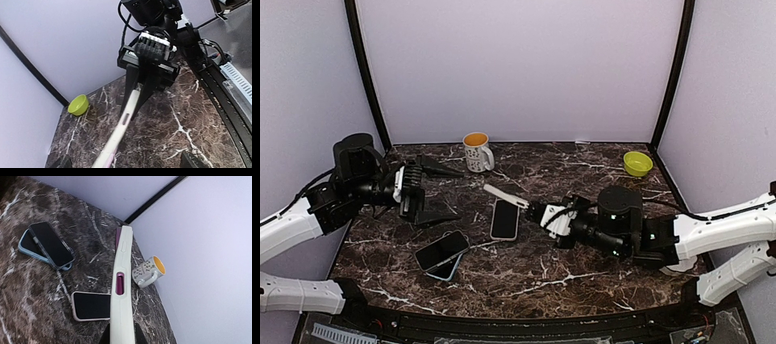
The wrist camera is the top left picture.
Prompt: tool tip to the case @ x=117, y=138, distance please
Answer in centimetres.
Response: About 10.7 centimetres.

